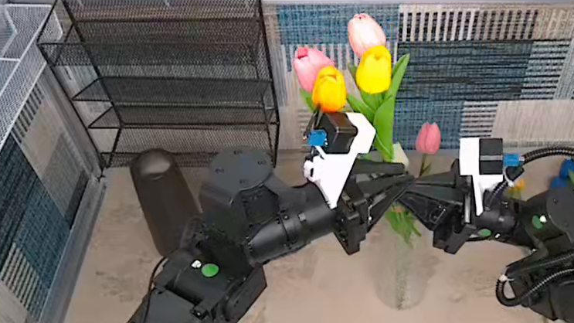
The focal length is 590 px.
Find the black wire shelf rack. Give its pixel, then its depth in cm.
(186, 76), 113.0 cm
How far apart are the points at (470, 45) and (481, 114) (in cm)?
17.7
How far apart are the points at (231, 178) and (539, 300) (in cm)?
39.6
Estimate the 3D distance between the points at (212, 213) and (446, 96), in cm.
77.1
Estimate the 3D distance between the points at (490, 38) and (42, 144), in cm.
84.7
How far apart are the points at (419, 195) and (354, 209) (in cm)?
12.9
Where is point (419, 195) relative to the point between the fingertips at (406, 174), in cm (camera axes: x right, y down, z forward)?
1.8, 2.3, 3.5
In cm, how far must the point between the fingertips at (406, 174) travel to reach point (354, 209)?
9.7
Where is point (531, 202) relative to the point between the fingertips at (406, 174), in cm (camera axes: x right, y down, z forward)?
14.3, 3.1, 1.3
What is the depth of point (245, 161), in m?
0.531
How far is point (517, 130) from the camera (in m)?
1.263
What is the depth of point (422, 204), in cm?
72.7
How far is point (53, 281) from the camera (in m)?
1.094
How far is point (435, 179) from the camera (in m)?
0.692
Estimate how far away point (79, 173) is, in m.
1.224
